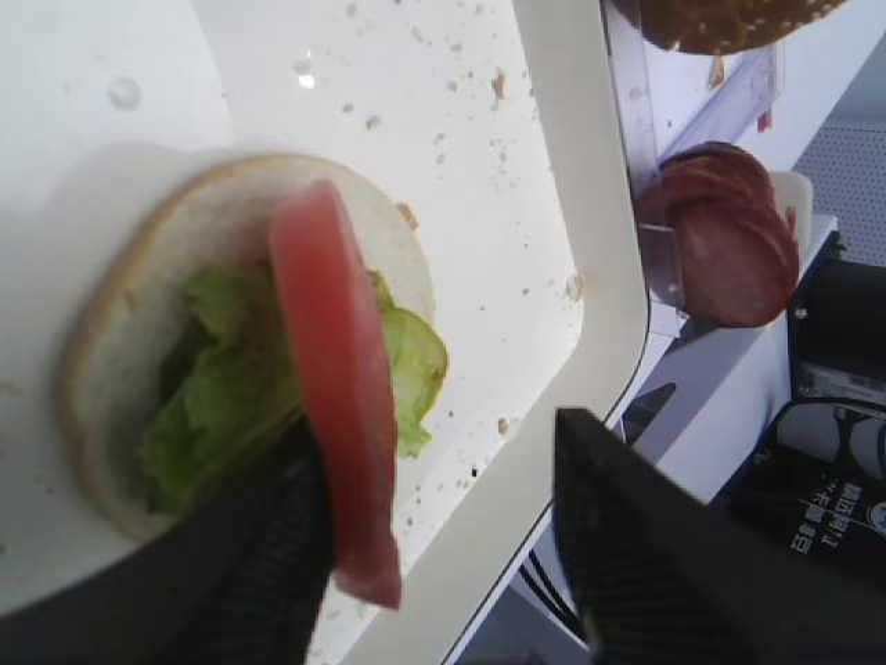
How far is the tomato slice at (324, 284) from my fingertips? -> Around 40 mm, I'd say.
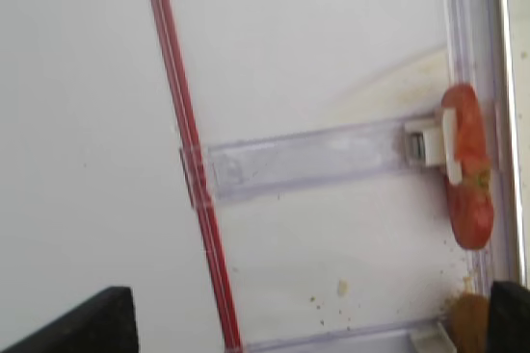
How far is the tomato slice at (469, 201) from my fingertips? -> Around 154 mm, I'd say.
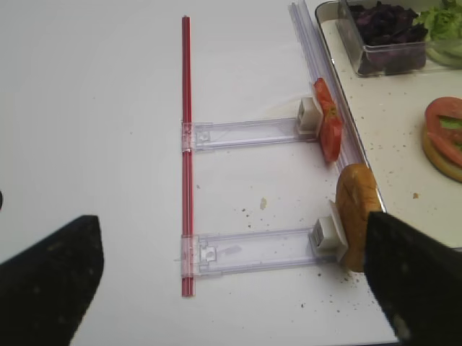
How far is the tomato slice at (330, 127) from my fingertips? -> Around 255 mm, I'd say.
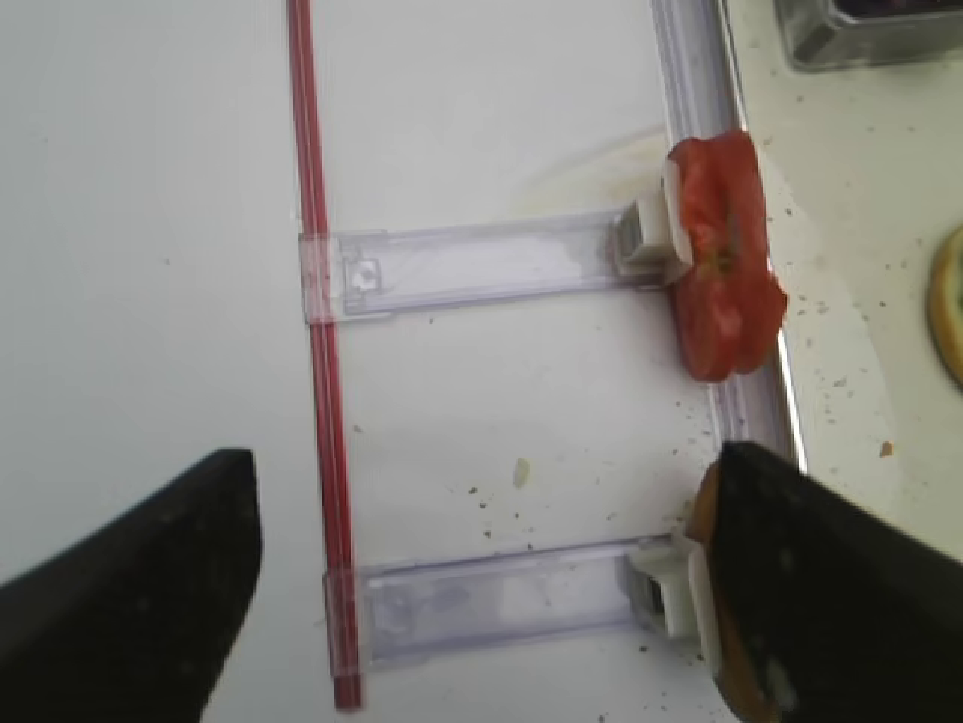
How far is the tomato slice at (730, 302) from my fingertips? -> Around 172 mm, I'd say.
